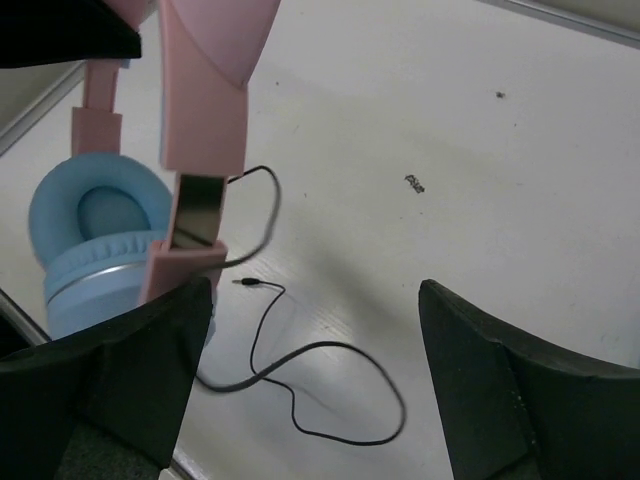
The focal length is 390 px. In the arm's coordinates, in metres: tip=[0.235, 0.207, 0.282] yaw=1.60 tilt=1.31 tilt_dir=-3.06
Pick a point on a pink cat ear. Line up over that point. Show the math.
Pink cat ear: at (230, 30)
Spot straight below the gripper: (367, 368)
Offset right in the image ~ -0.014 m
Offset up in the image ~ 0.061 m
Image right, in the arm's axes = (cos(yaw), sin(yaw)) = (cos(1.60), sin(1.60)) = (-0.029, 1.000)
Image up, in the arm's axes = (-sin(yaw), cos(yaw)) = (-1.000, -0.029)
Move = offset right * image right + offset up * image up = -0.014 * (-0.029, 1.000) + 0.061 * (-1.000, -0.029) = (-0.061, -0.016) m
New position = tip + move = (0.235, 0.207) + (-0.061, -0.016) = (0.174, 0.191) m
Distance to move = sqrt((-0.061)**2 + (-0.016)**2) = 0.063 m
Lined up before the move (within 0.02 m)? 0.063 >= 0.02, so no
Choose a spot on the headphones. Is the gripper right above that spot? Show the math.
Headphones: at (116, 240)
Spot straight below the gripper: (367, 368)
Offset right in the image ~ -0.092 m
Offset up in the image ~ 0.026 m
Image right, in the arm's axes = (cos(yaw), sin(yaw)) = (cos(1.60), sin(1.60)) = (-0.029, 1.000)
Image up, in the arm's axes = (-sin(yaw), cos(yaw)) = (-1.000, -0.029)
Move = offset right * image right + offset up * image up = -0.092 * (-0.029, 1.000) + 0.026 * (-1.000, -0.029) = (-0.023, -0.093) m
New position = tip + move = (0.235, 0.207) + (-0.023, -0.093) = (0.212, 0.114) m
Distance to move = sqrt((-0.023)**2 + (-0.093)**2) = 0.096 m
Lined up (within 0.02 m)? 0.096 >= 0.02, so no
